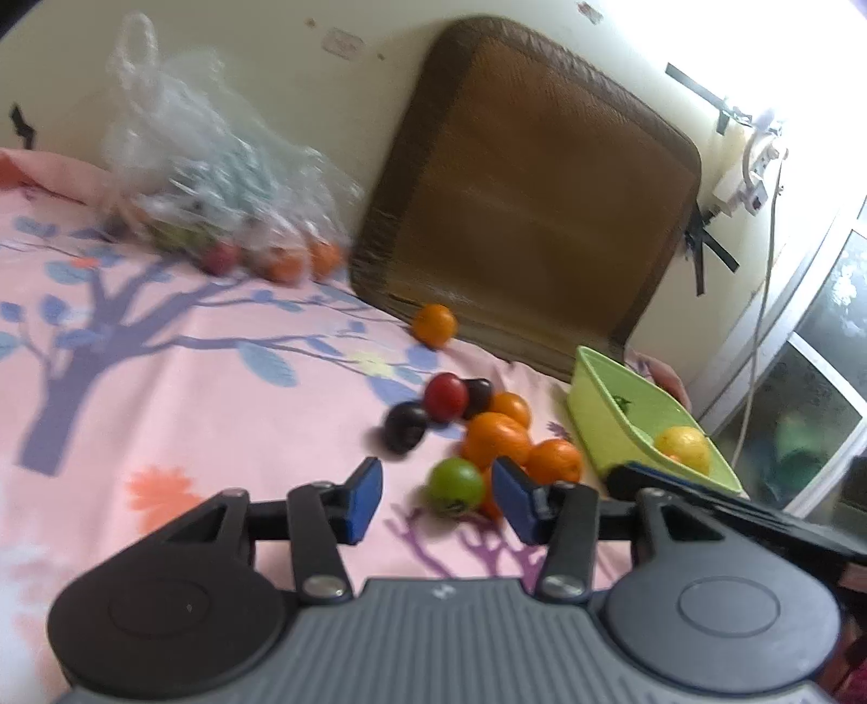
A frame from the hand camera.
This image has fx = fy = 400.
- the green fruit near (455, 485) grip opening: 27 mm
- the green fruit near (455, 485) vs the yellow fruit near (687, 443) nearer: the green fruit
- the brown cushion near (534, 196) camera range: 380 mm
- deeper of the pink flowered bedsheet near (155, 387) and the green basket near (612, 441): the green basket
